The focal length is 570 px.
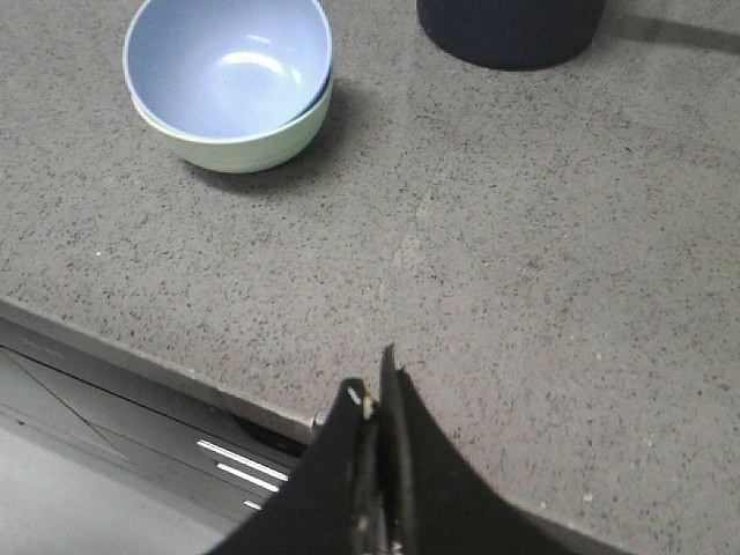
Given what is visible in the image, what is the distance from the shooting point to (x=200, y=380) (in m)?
0.317

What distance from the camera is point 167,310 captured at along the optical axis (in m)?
0.343

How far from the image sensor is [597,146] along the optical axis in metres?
0.419

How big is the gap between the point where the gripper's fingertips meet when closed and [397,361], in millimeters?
207

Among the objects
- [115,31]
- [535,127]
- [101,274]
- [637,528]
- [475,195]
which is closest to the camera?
[637,528]

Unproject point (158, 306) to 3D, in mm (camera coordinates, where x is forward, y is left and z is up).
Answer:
(344, 125, -26)

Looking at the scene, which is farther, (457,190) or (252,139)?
(457,190)

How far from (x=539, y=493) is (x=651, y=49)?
0.391 meters

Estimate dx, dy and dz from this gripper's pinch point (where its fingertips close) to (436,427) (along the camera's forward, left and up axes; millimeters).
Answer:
(-25, -8, 6)

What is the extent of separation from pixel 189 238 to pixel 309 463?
0.315 metres

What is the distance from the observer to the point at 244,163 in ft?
1.212

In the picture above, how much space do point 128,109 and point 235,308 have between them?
8.30 inches

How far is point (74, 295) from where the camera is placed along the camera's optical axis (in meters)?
0.349

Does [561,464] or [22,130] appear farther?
[22,130]

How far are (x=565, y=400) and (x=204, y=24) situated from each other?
1.123ft

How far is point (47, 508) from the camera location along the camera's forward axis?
1.040m

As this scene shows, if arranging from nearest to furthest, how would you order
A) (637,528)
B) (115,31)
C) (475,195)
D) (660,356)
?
1. (637,528)
2. (660,356)
3. (475,195)
4. (115,31)

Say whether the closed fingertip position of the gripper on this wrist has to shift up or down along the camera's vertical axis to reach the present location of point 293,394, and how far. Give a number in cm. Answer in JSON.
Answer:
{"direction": "down", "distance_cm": 3.9}

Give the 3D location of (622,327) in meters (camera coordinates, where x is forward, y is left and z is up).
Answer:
(0.333, -0.149, -0.037)

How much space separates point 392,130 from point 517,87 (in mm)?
112

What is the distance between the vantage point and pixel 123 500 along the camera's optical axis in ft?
3.428

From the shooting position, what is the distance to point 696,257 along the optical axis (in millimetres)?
361

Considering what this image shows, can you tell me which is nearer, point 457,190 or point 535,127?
point 457,190

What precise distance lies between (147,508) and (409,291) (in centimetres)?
91.1

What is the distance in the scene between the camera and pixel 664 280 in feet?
1.151

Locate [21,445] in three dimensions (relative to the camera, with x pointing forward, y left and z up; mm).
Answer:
(1110, 667, -351)

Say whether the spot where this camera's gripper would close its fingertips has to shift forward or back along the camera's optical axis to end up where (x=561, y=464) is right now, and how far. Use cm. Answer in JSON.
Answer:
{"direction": "forward", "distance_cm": 17.1}
